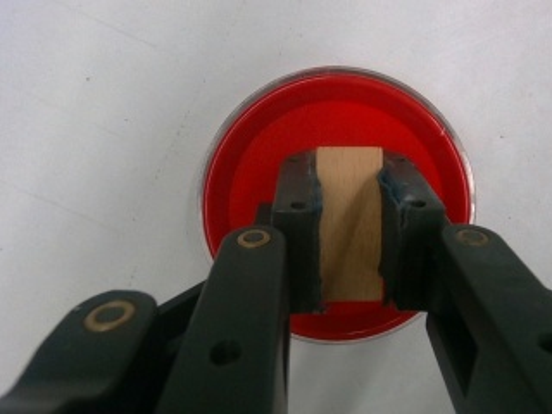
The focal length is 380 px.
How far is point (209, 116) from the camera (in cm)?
11.9
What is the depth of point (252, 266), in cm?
6.4
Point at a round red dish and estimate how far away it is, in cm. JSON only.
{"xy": [333, 107], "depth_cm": 10.5}
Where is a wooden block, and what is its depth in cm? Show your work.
Pixel: (347, 164)
Edges: (349, 147), (349, 299)
Size in the image = 299 - 147 = 152 px
Physical size ≈ 3.8 cm
Distance from the camera = focal length × physical size / size in the image = 380 × 3.8 / 152 = 9.5 cm
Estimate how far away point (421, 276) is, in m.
0.080
